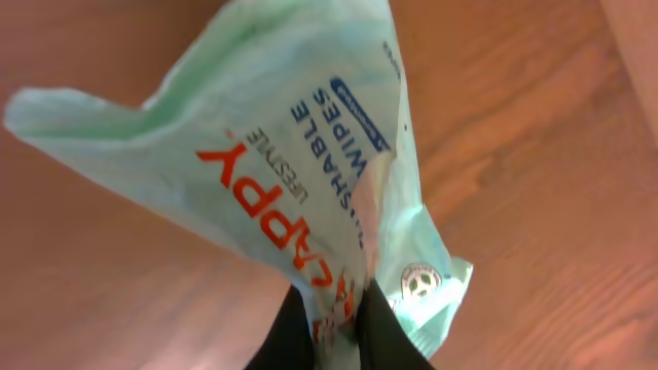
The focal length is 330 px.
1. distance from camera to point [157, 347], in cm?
Around 18.3 cm.
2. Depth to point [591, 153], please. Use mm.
Around 275 mm.
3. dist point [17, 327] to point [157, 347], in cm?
That's roughly 6.6 cm.
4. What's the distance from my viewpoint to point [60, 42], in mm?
Looks like 171 mm.
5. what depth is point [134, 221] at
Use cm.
Roughly 18.0 cm from the viewpoint.
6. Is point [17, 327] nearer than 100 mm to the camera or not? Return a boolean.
false
